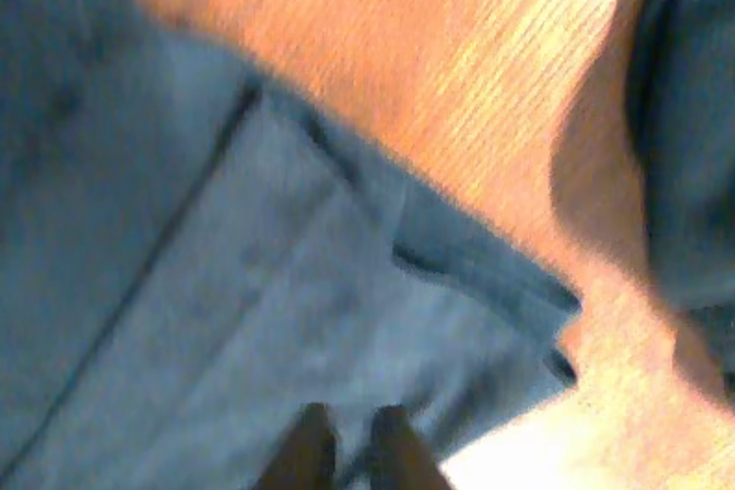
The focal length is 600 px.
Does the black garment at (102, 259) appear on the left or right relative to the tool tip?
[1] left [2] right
[1] left
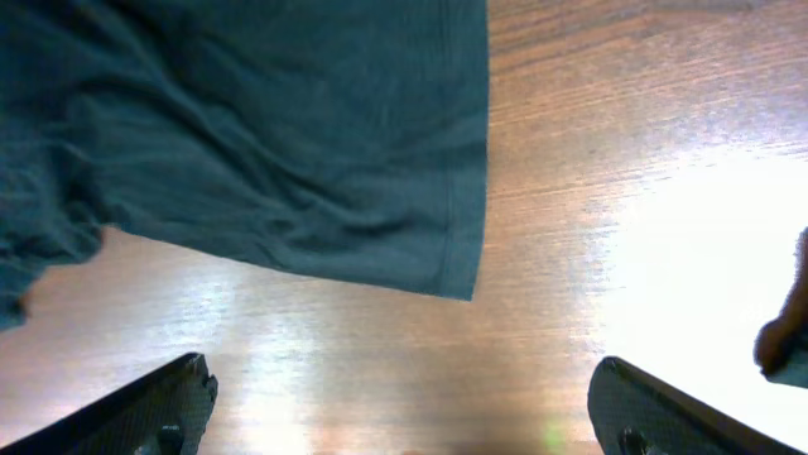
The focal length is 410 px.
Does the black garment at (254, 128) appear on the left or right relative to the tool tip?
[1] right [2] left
[2] left
